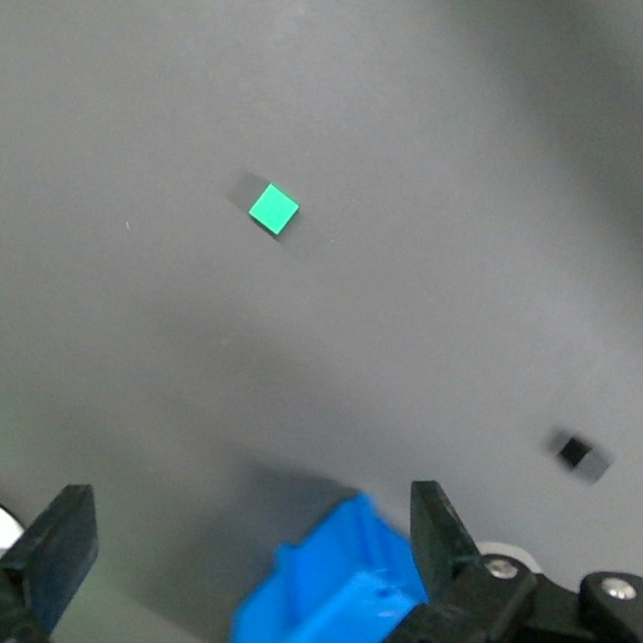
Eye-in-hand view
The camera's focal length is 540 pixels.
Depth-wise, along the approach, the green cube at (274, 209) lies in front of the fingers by 37.0 cm.
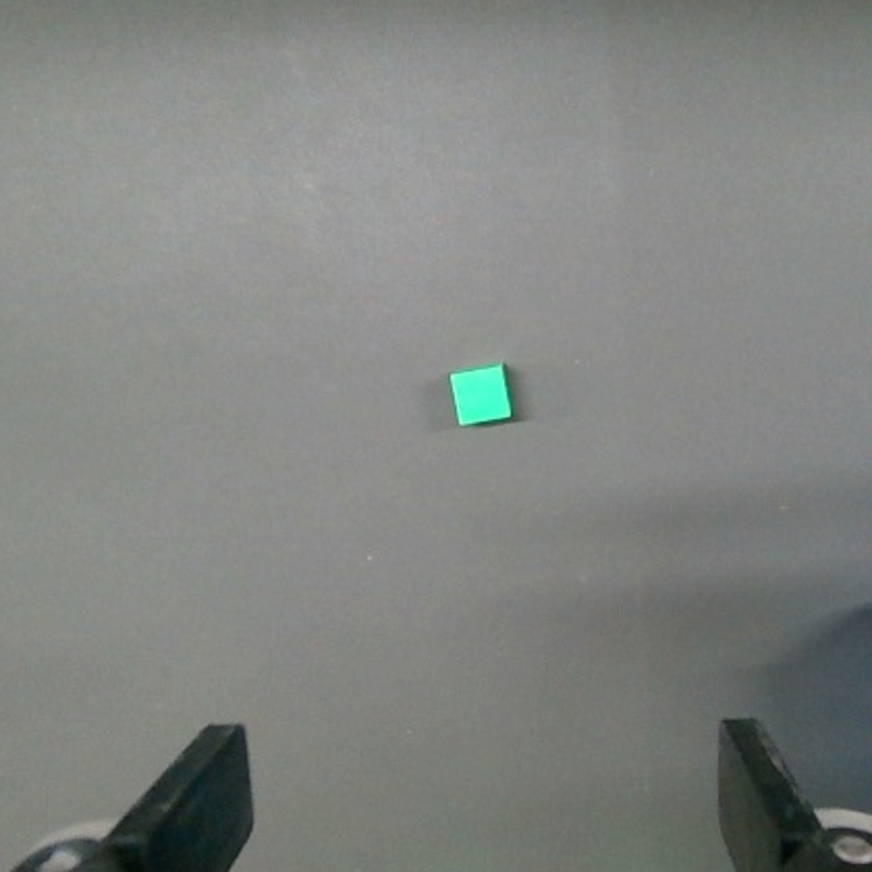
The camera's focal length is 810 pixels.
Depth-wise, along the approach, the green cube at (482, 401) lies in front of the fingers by 38.7 cm.
